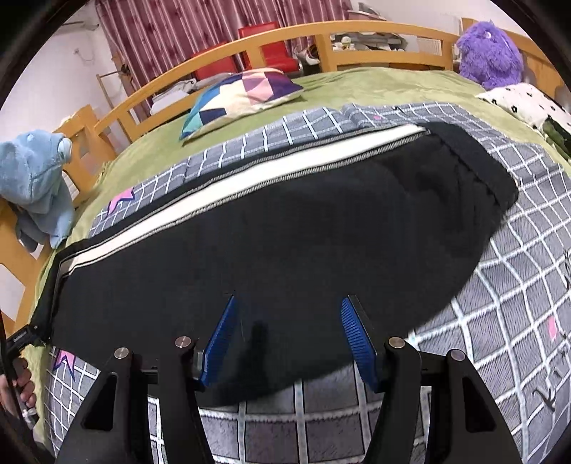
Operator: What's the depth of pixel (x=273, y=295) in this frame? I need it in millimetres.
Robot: 165 mm.
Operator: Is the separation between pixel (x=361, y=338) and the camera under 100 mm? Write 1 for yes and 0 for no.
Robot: 1
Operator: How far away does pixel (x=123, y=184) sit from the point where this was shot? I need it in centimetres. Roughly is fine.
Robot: 51 cm.
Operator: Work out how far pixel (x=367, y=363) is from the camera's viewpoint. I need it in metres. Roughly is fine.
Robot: 0.07 m.
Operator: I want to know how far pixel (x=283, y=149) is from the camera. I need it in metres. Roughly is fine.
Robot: 0.27 m.
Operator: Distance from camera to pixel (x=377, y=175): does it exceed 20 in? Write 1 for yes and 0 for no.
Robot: 0
